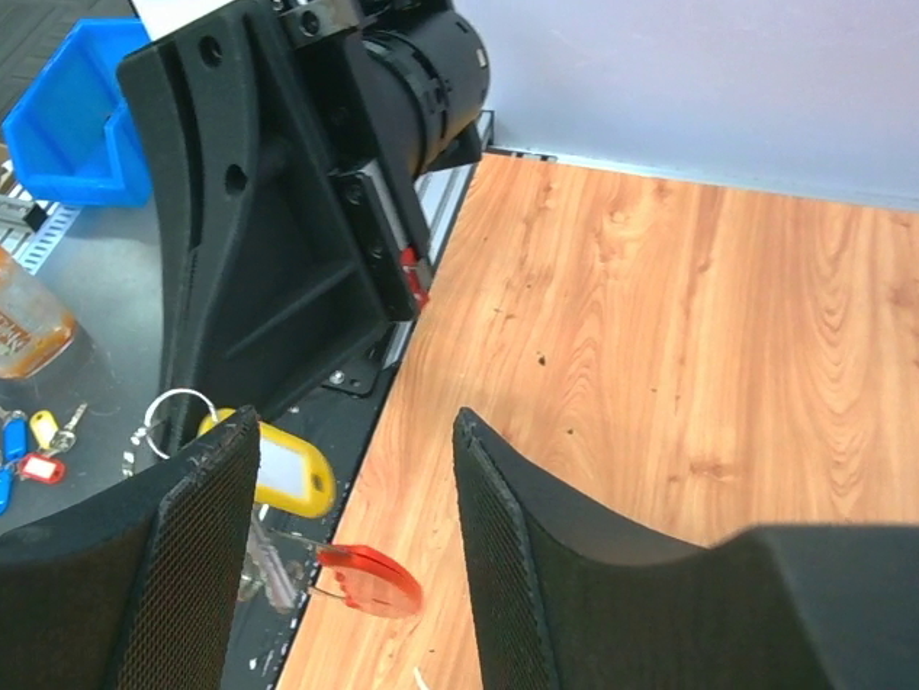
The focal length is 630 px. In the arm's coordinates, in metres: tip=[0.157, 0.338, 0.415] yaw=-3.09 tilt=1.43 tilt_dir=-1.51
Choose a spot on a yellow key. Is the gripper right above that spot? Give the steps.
Yellow key: pixel (286, 465)
Spot straight below the gripper: (426, 632)
Offset right in the picture ≈ -0.023 m
Offset up in the picture ≈ 0.000 m
Picture right, in the arm's axes = (cos(yaw), sin(yaw)) = (cos(-3.09), sin(-3.09)) = (-0.999, -0.052)
Picture up, in the arm's axes = (-sin(yaw), cos(yaw)) = (0.052, -0.999)
Move = offset right * picture right + offset up * picture up = -0.023 * (-0.999, -0.052) + 0.000 * (0.052, -0.999) = (0.023, 0.001) m
Target = tip + move = (0.157, 0.338) + (0.023, 0.001) = (0.180, 0.339) m
Length of the move = sqrt(0.023^2 + 0.001^2) = 0.023 m
Lined up (within 0.02 m)? 0.023 >= 0.02, so no
